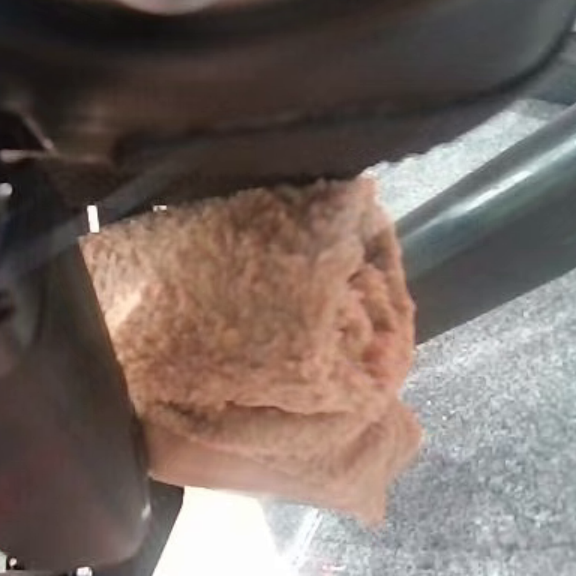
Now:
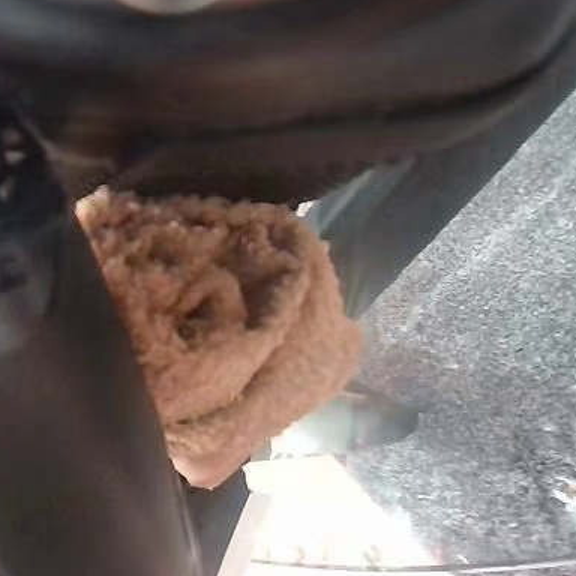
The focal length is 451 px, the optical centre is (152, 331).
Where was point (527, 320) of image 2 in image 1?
[485, 437]
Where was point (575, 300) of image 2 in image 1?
[536, 436]
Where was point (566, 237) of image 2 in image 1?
[551, 373]
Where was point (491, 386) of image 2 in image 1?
[429, 487]
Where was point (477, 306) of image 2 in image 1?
[443, 407]
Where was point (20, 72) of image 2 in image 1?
on the gripper
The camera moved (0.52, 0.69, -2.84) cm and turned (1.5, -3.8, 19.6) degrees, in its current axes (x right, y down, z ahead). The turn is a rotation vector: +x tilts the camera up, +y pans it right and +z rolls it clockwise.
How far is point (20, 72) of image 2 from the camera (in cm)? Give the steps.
In image 1: it moves with the camera, so can't triangulate
Depth by eye ≈ 4.9 cm
